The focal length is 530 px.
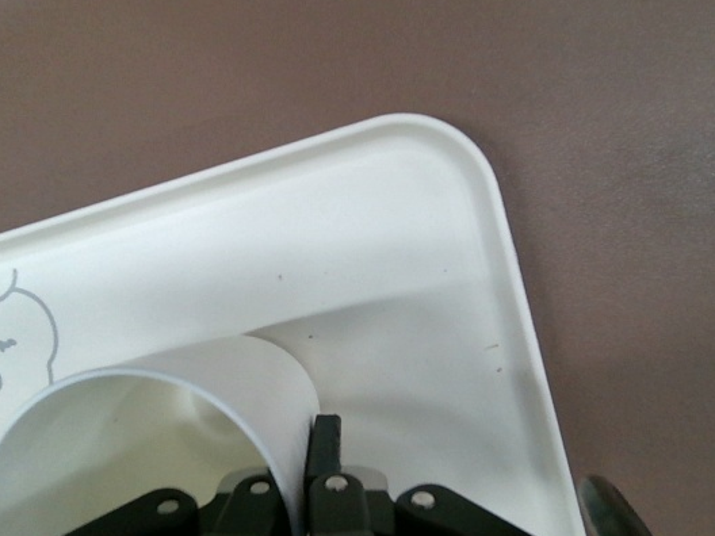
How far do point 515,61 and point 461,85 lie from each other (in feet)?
0.065

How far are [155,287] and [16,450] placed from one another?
0.087m

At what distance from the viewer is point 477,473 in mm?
188

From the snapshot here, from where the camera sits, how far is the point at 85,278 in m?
0.213

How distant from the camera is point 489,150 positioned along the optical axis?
0.184m

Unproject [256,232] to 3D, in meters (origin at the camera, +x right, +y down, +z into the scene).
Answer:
(-0.038, -0.014, 0.198)

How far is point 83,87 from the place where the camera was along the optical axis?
0.211m

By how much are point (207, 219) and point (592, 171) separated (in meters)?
0.140

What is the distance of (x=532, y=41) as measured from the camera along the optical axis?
179 millimetres

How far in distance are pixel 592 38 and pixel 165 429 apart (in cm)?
20.1

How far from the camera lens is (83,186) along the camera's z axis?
0.698ft

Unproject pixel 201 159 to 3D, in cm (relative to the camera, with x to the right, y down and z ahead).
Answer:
(-6.2, -4.3, 20.3)

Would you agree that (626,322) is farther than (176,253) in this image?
No

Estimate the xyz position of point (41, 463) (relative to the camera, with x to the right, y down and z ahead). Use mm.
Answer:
(-85, 52, 138)

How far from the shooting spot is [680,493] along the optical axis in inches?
7.04

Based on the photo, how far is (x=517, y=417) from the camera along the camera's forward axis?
0.604 ft

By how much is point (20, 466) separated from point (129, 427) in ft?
0.140

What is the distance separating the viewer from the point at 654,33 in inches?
6.78

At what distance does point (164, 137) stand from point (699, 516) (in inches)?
9.26

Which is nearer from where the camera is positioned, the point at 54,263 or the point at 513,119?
the point at 513,119

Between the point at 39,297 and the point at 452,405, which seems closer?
the point at 452,405
